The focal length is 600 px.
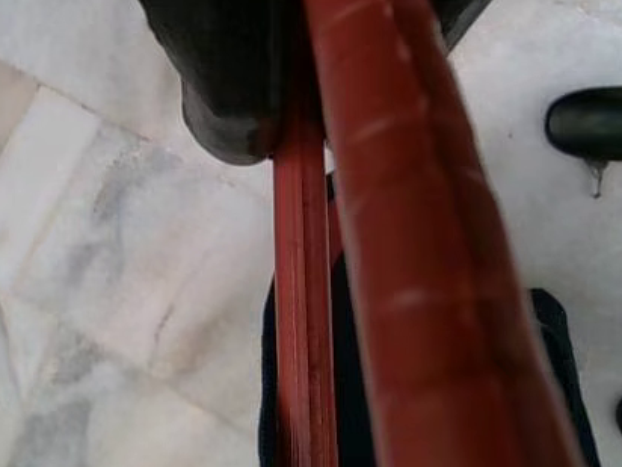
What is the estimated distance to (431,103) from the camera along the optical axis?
5.9 centimetres

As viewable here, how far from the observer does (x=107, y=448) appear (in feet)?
2.562

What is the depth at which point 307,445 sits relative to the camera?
0.267ft

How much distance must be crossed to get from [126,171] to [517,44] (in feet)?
1.526

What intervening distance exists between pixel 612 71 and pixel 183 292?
0.512 m

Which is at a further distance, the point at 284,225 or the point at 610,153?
the point at 610,153

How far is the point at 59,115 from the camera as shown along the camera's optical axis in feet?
2.472

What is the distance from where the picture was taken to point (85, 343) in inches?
30.51

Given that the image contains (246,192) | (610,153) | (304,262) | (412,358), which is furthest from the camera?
(246,192)

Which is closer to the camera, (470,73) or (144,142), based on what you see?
(470,73)

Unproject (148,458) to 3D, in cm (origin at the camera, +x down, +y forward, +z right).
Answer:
(28.5, 76.3, -20.6)

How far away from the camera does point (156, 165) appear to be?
0.723 metres

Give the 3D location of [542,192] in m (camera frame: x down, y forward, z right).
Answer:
(-0.041, 0.613, 0.225)

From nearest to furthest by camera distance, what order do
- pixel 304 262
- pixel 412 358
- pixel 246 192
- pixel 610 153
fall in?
pixel 412 358, pixel 304 262, pixel 610 153, pixel 246 192

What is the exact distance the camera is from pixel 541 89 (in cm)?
60.8

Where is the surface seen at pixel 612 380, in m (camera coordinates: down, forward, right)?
(0.138, 0.611, 0.284)

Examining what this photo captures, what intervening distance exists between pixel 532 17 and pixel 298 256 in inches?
23.85

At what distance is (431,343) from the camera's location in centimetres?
5.2

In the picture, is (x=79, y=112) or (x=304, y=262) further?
(x=79, y=112)

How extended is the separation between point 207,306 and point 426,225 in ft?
2.247

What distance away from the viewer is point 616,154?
0.576m

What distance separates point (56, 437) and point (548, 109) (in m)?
0.728

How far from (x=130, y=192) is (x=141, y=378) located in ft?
0.771
